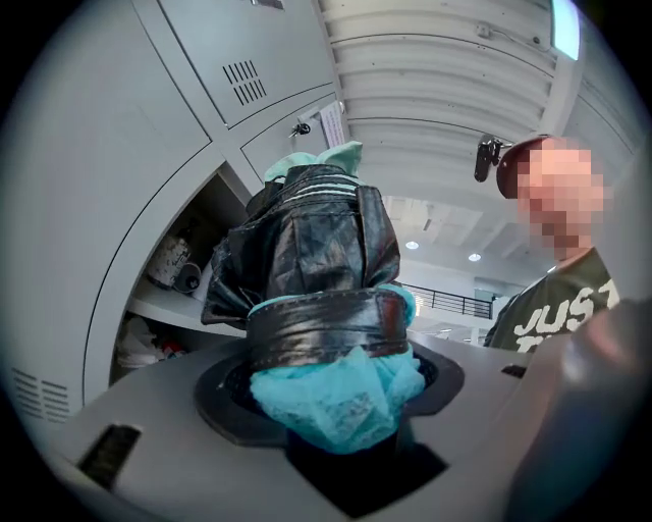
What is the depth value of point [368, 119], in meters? 1.142 m
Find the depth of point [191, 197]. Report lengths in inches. 5.1 in
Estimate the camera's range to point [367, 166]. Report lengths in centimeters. 160.2 cm
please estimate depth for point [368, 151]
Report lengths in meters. 1.465 m
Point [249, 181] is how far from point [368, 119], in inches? 63.5 in
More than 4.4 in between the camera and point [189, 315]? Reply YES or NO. YES
